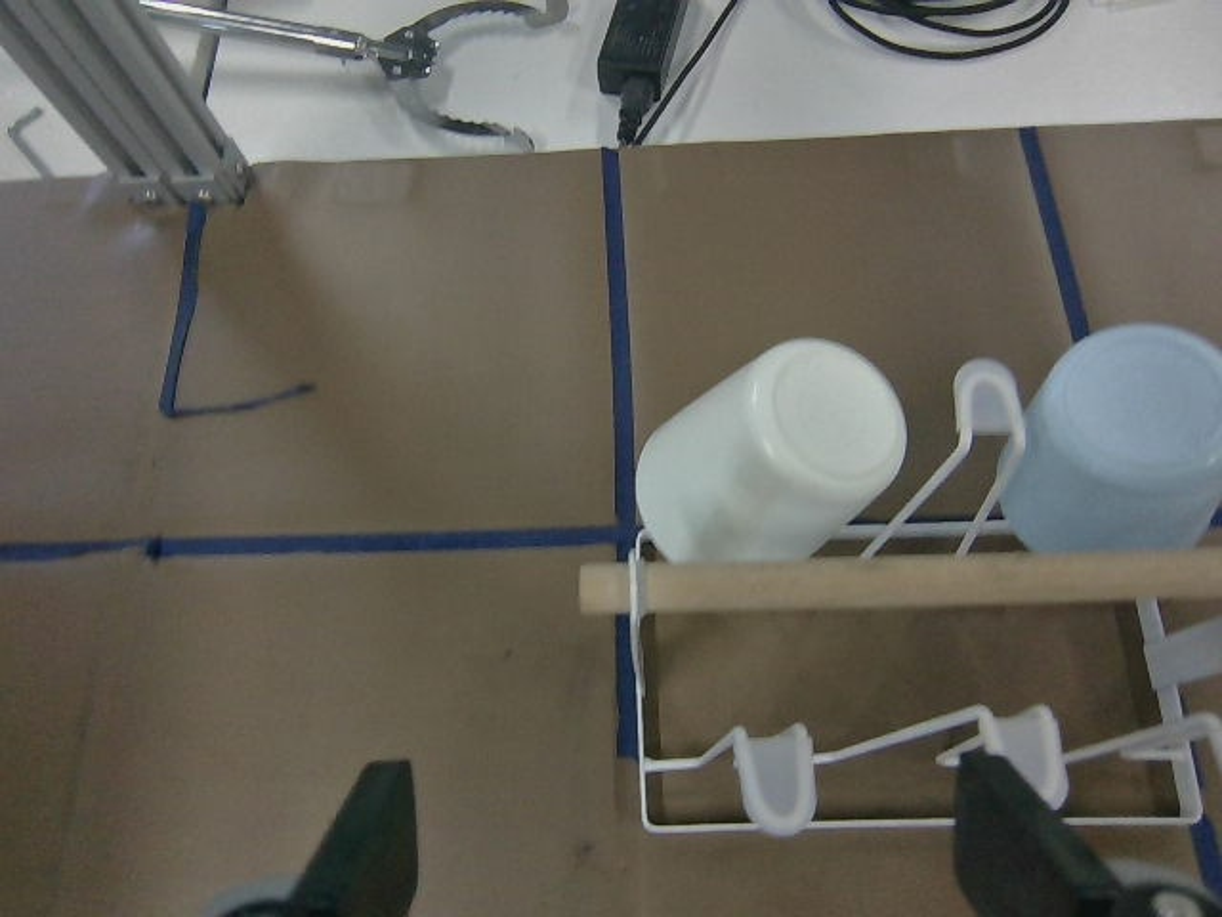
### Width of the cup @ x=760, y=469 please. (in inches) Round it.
Around 2 inches across.

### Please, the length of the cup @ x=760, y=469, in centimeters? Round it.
I'd guess 10 centimeters.

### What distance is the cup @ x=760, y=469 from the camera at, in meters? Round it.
It's about 0.27 meters away.

